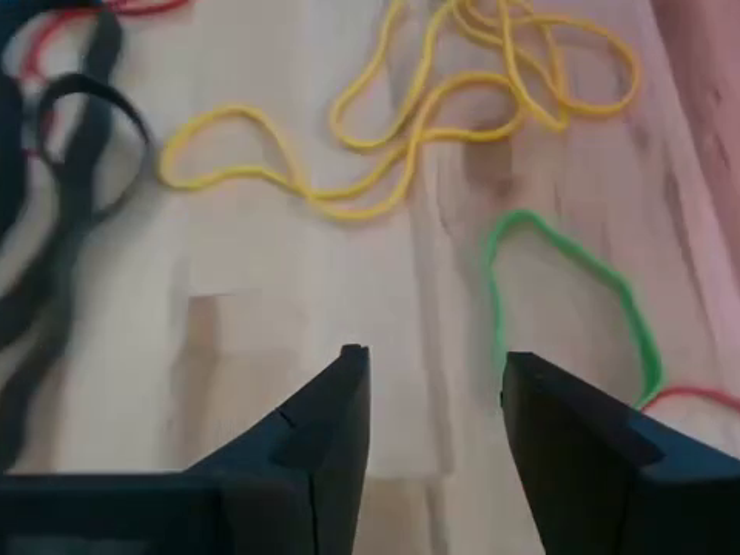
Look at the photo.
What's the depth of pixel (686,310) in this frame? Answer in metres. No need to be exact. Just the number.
0.14

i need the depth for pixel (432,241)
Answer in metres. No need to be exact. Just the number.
0.16

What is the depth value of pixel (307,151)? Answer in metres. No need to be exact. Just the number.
0.18

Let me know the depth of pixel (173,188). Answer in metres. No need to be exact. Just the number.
0.19

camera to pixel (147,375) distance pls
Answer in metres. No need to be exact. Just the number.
0.17

